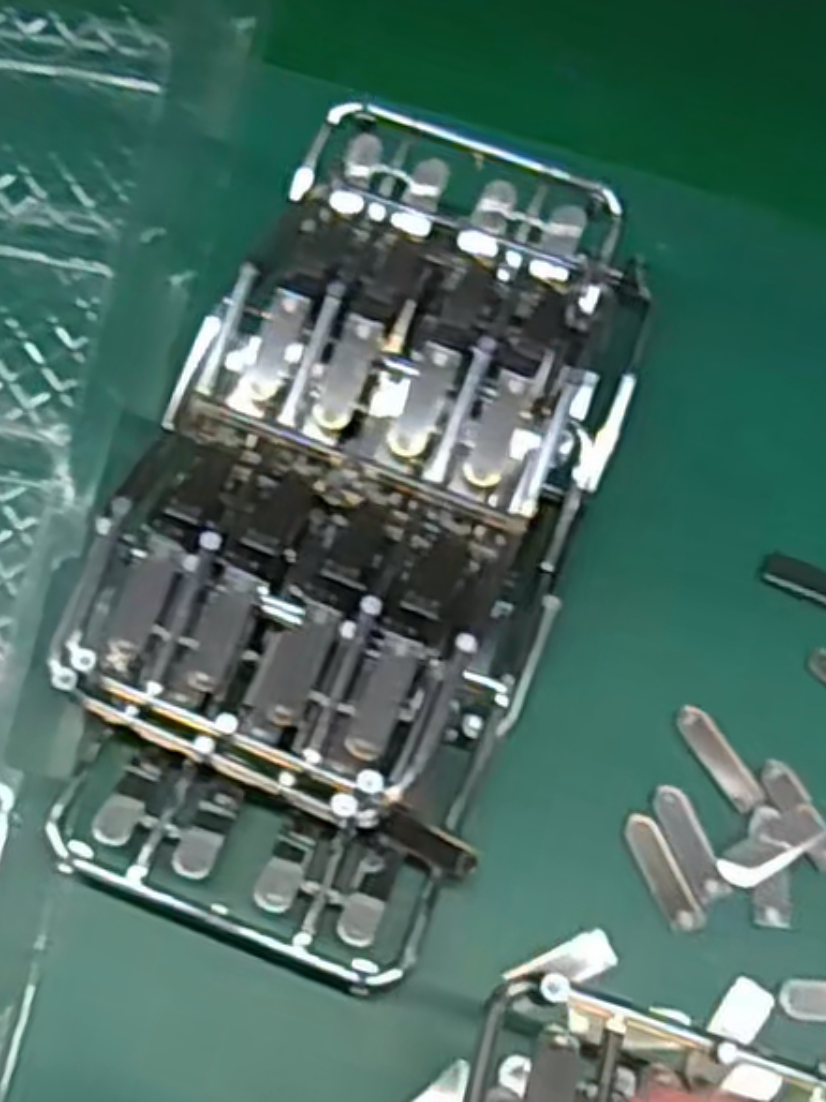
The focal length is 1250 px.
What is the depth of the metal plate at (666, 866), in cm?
29.6
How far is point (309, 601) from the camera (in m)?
0.286
